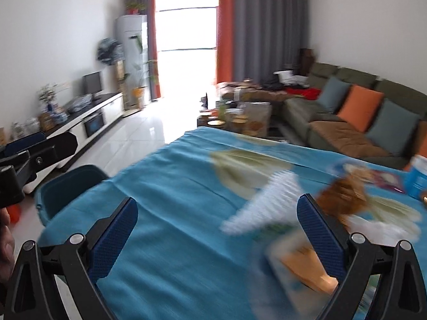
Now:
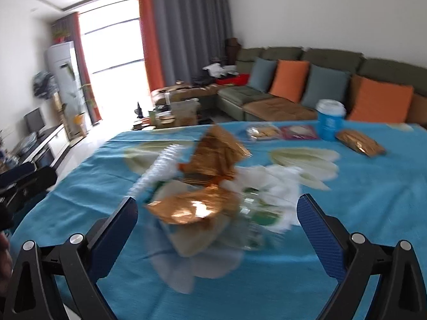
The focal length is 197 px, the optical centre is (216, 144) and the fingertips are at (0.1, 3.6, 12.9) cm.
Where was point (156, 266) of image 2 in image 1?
[260, 319]
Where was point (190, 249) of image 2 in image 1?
[309, 307]
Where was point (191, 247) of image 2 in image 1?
[310, 306]
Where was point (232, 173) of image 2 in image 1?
[343, 220]
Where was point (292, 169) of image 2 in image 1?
[396, 228]
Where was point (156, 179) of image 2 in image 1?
[280, 218]
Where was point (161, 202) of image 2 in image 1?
[297, 258]
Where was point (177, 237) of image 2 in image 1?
[299, 296]
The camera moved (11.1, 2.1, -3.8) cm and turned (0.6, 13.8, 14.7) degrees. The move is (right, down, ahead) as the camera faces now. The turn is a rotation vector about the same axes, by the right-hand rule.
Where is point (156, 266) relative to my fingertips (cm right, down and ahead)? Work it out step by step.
Same point in image 1: (260, 319)
Lens distortion: too large to triangulate
Depth by eye ~ 16.7 cm
Right of the camera ~ -6.2 cm
Down from the camera ~ 12.6 cm
Offset = (right, down, depth) - fingertips = (-6.2, 12.6, 16.7) - (0.1, 3.6, 12.9) = (-6.3, 9.0, 3.8) cm
If I closed now, would that point be between the fingertips? no
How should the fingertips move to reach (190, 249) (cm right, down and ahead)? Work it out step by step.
Same point in image 1: (309, 307)
Lens distortion: too large to triangulate
Depth by eye ~ 16.8 cm
Right of the camera ~ -2.5 cm
Down from the camera ~ 10.0 cm
Offset = (right, down, depth) - fingertips = (-2.5, 10.0, 16.8) - (0.1, 3.6, 12.9) = (-2.6, 6.4, 3.9) cm
If I closed now, would that point be between the fingertips? no
